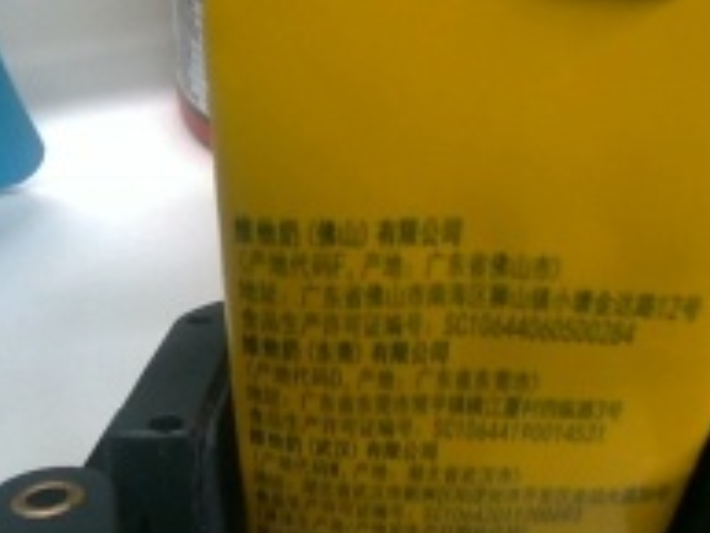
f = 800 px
Prompt: Distance, pixel (285, 20) to pixel (608, 207), in centimeters? Round it. Write numbers in words.
Response: three centimetres

Prompt: Less than 10 centimetres from the camera: is that where pixel (68, 442) is?
Response: no

Prompt: Estimate the distance from the camera to pixel (285, 20). (Unit: centimeters) Round it. Write numbers in words.
Response: six centimetres

Prompt: If you measured from the camera, would pixel (601, 512) or pixel (505, 174) be closer?
Response: pixel (505, 174)

Prompt: Find the depth of pixel (347, 464). (Unit: centimeters) Round it. Write numbers in words.
Response: eight centimetres

Prompt: I want to know how far pixel (608, 207) is from the camera. (Unit: centimeters) Round it. Write numbers in words.
Response: six centimetres

